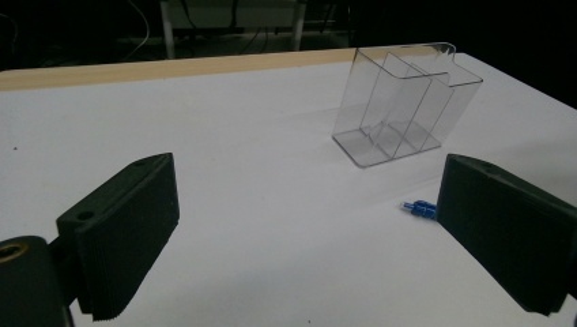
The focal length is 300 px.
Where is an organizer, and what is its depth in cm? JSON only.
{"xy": [410, 91], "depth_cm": 25.1}
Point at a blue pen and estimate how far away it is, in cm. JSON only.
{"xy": [421, 209], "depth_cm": 26.4}
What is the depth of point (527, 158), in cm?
35.8
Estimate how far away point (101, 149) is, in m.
0.276
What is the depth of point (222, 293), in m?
0.194
